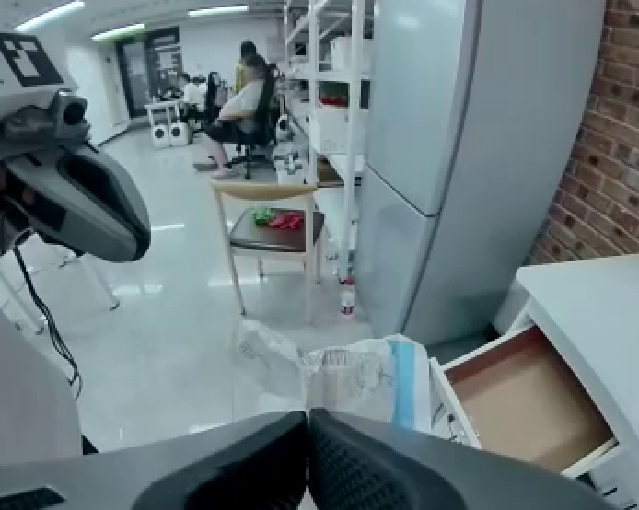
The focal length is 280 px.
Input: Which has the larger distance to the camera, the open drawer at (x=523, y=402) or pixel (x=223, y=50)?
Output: pixel (x=223, y=50)
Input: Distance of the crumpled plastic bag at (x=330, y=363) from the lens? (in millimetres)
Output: 131 millimetres
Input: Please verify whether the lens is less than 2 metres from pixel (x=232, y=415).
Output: yes
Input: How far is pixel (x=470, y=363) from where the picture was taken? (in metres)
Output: 0.572 metres
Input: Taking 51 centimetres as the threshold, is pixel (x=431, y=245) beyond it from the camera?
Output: yes
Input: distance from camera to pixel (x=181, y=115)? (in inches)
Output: 181.7 inches
